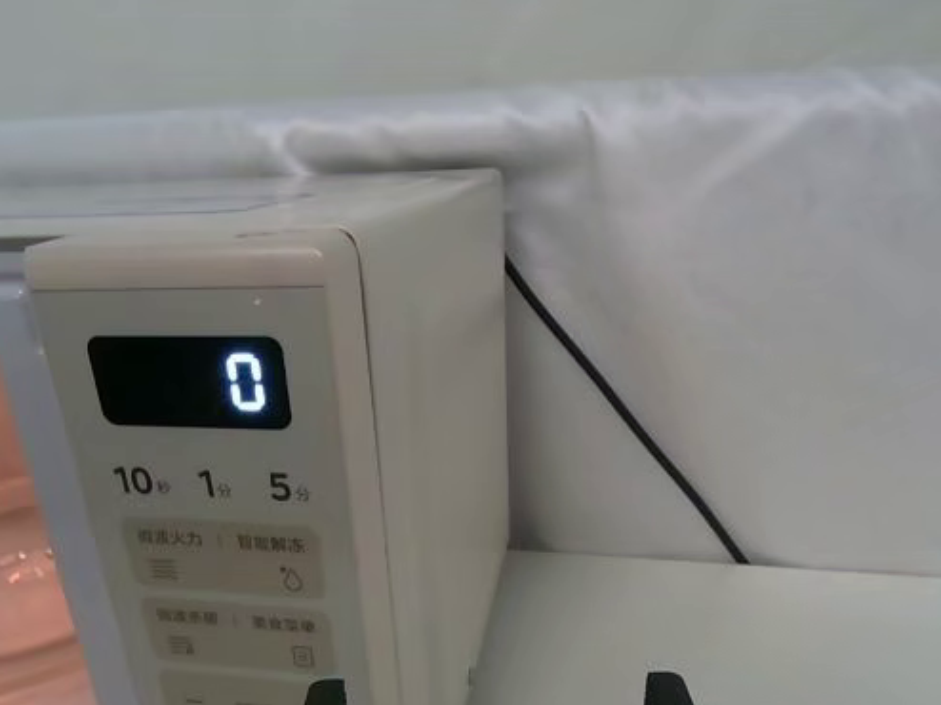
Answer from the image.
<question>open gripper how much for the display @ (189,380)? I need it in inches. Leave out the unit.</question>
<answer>0.9</answer>
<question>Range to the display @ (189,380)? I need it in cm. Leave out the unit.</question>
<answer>18.5</answer>
